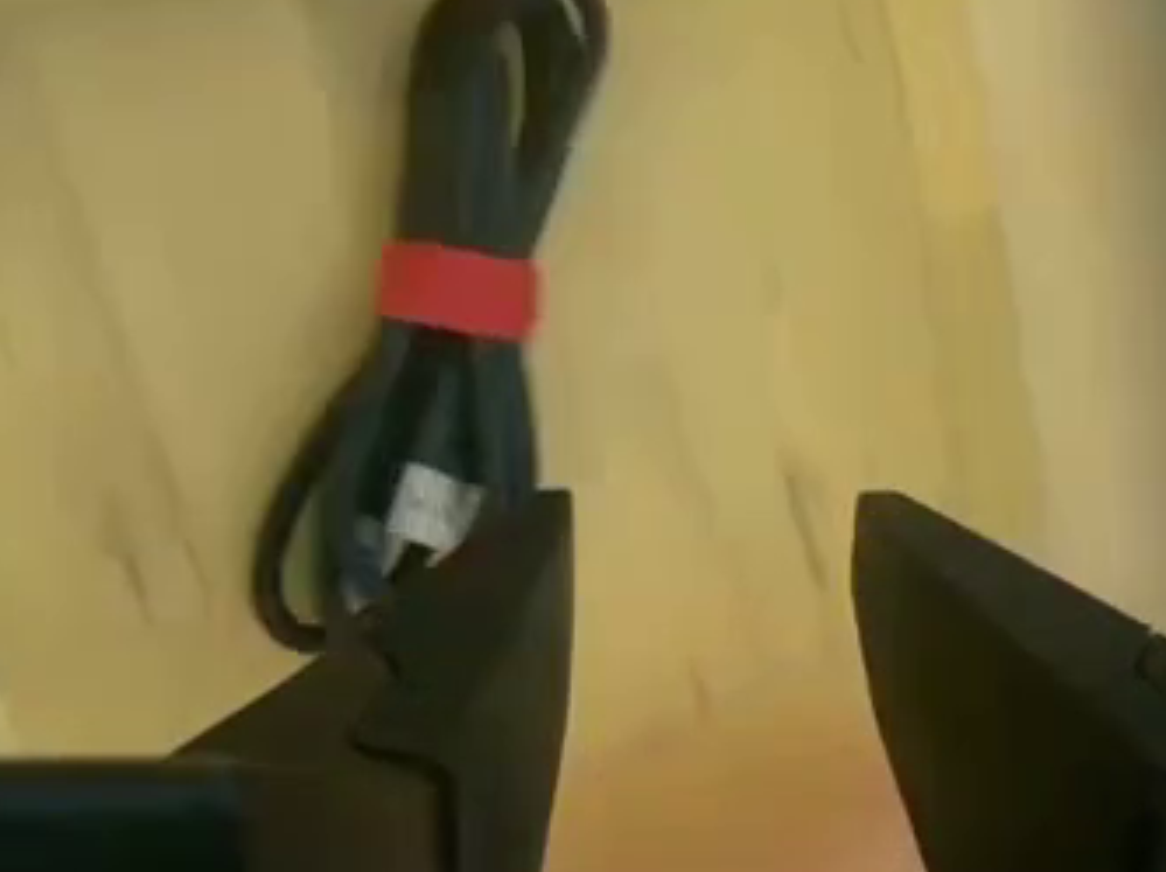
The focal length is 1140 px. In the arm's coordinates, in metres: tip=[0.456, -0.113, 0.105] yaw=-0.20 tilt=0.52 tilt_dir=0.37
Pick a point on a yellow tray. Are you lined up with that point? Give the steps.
Yellow tray: at (1024, 85)
Where the gripper would land: (428, 401)
Offset right in the image ≈ 0.151 m
Offset up in the image ≈ 0.063 m
Image right, in the arm's axes = (cos(yaw), sin(yaw)) = (cos(-0.20), sin(-0.20)) = (0.980, -0.199)
Image up, in the arm's axes = (-sin(yaw), cos(yaw)) = (0.199, 0.980)
Move = offset right × image right + offset up × image up = 0.151 × (0.980, -0.199) + 0.063 × (0.199, 0.980) = (0.161, 0.032) m
New position = tip + move = (0.456, -0.113) + (0.161, 0.032) = (0.617, -0.081) m
Distance to move = √(0.161² + 0.032²) = 0.164 m
Lined up (within 0.02 m)? 0.164 ≥ 0.02, so no
